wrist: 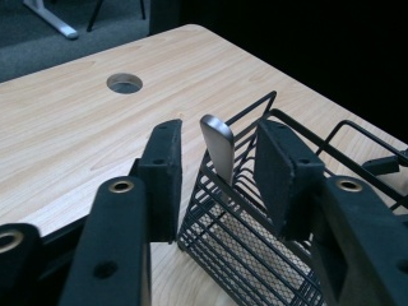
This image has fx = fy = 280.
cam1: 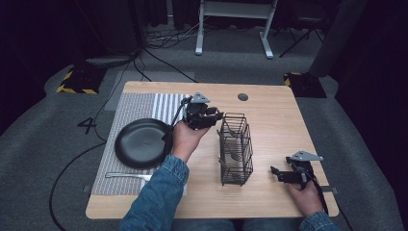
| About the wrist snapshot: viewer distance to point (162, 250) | 24.5 centimetres |
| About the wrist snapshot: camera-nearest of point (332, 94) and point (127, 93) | point (127, 93) |
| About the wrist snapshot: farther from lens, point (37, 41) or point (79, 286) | point (37, 41) |
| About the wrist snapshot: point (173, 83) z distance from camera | 41.2 centimetres |
